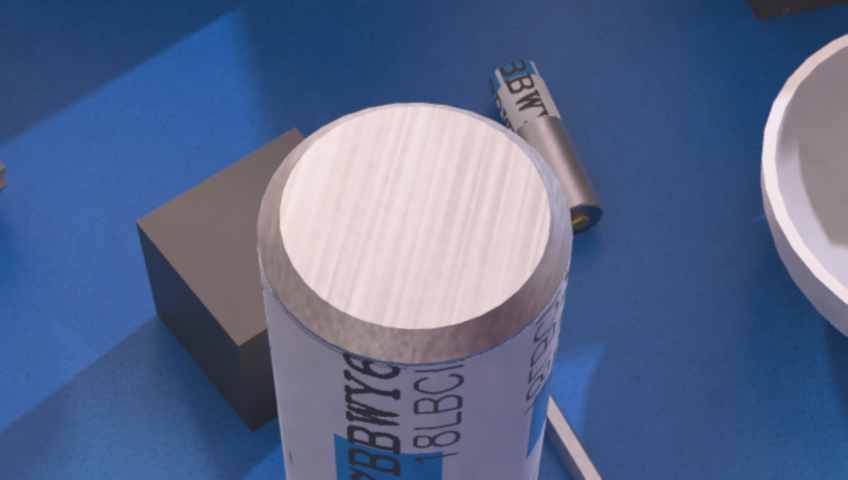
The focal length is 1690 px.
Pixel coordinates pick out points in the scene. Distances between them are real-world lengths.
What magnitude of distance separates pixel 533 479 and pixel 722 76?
0.563 ft

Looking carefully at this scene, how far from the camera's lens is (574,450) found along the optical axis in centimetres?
40.0

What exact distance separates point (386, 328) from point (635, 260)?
179 millimetres

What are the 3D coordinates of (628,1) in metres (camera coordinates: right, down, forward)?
(0.059, -0.069, 0.487)

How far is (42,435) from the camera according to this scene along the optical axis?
40.7cm

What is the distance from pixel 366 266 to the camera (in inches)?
10.85

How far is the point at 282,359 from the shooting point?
0.295 m

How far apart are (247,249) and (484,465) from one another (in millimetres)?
103

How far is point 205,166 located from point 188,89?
27 mm

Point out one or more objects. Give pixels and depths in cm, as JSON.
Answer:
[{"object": "battery", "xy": [547, 135], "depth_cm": 44.2}]

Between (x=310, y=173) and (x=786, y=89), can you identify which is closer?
(x=310, y=173)

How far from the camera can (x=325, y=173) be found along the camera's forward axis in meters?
0.286

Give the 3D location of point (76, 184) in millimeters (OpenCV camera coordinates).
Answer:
(-92, -15, 449)

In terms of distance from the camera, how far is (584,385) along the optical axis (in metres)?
0.417

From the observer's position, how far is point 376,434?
29.2cm

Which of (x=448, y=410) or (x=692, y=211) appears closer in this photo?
(x=448, y=410)

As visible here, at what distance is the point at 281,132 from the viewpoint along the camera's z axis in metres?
0.459

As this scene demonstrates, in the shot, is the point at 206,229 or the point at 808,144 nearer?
the point at 206,229
